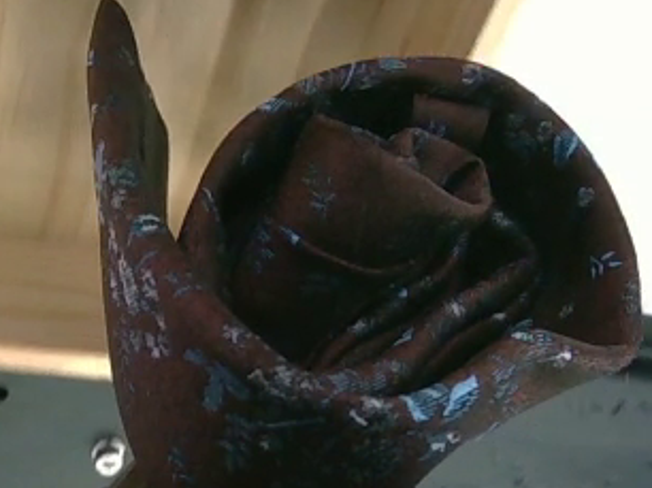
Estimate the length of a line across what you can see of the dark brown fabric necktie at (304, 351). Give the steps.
Physical span: about 6.1 cm
Opposite edges: (113, 366), (640, 327)
Span in the image = sqrt((640 - 113)^2 + (366 - 327)^2) = 528 px
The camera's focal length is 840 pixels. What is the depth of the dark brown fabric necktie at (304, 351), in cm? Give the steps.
Distance = focal length * physical span / span in the image = 840 * 6.1 / 528 = 9.7 cm
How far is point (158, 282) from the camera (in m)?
0.09
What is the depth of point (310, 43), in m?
0.20
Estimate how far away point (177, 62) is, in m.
0.20
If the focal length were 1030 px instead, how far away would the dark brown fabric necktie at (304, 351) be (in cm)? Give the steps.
Distance = focal length * physical span / span in the image = 1030 * 6.1 / 528 = 11.9 cm
